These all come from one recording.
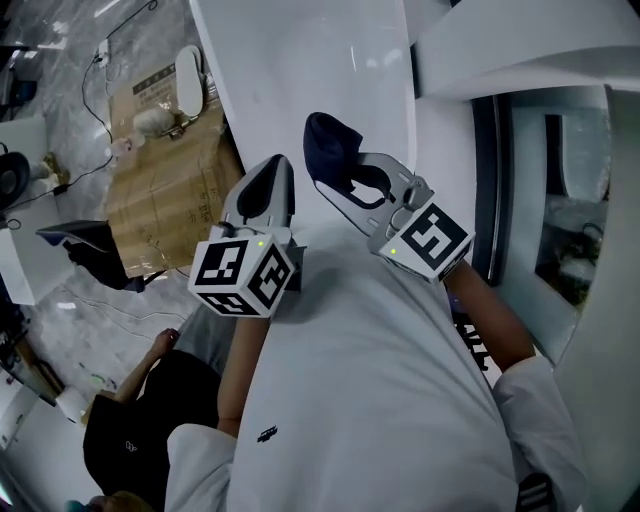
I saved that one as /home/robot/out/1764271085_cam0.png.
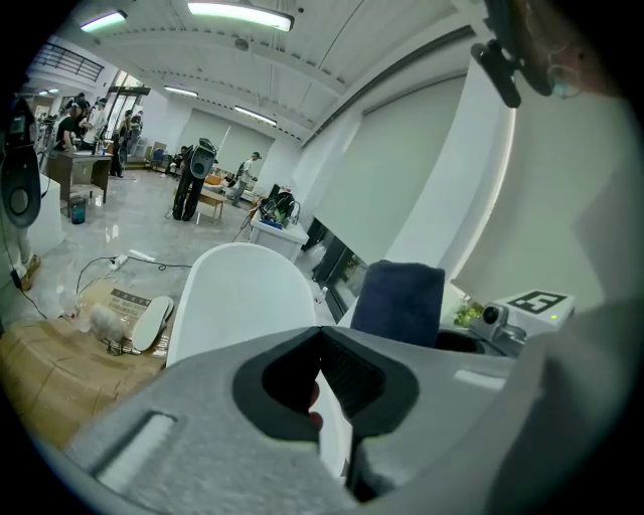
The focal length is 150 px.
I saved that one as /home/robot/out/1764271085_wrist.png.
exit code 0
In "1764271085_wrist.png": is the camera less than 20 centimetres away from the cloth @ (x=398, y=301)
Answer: Yes.
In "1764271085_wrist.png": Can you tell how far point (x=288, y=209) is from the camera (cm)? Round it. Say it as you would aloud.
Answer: One hundred sixty-eight centimetres.
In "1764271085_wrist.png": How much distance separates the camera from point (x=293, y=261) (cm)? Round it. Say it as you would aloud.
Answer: One hundred forty-five centimetres.
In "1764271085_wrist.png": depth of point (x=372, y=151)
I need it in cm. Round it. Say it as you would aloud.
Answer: One hundred twenty-one centimetres.
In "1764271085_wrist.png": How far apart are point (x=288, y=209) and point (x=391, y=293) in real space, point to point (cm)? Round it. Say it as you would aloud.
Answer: One hundred seventy-three centimetres.
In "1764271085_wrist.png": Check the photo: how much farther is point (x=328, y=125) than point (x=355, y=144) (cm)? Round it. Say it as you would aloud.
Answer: One hundred seven centimetres.
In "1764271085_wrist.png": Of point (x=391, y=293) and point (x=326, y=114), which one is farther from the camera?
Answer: Point (x=326, y=114).
